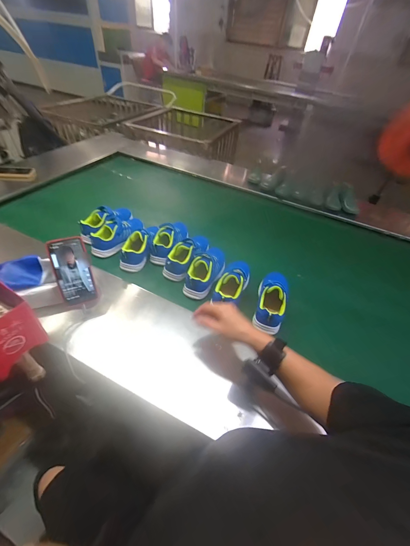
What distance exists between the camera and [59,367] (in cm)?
54.7

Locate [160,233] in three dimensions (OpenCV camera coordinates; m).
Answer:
(-0.148, -0.130, 0.790)

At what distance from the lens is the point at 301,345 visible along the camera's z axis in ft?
4.108

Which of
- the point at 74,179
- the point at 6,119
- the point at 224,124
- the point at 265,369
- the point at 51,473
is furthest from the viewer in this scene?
the point at 224,124

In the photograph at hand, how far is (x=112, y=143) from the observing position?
144.1cm

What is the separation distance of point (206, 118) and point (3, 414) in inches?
85.67

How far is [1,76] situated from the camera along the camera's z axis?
3.657 feet

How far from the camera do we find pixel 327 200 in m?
1.110

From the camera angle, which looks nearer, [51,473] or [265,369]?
[265,369]

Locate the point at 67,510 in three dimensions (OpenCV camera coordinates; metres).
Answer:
(-0.301, 0.520, 0.523)

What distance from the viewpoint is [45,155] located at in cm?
141.2

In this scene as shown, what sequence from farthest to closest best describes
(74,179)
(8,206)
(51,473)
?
1. (74,179)
2. (8,206)
3. (51,473)

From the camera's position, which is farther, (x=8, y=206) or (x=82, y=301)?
(x=8, y=206)

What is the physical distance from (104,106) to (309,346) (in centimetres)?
253.7

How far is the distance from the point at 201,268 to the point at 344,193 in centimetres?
74.6

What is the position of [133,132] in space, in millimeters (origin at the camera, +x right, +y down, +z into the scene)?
(-456, -894, 1523)

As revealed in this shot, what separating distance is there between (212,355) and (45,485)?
467 mm

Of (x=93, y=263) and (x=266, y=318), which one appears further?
(x=93, y=263)

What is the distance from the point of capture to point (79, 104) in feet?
6.286

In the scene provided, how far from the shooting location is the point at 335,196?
108.3 centimetres

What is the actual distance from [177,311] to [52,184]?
2.844 feet

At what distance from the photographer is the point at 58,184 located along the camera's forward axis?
1063 millimetres

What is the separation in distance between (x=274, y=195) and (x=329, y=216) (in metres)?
0.267
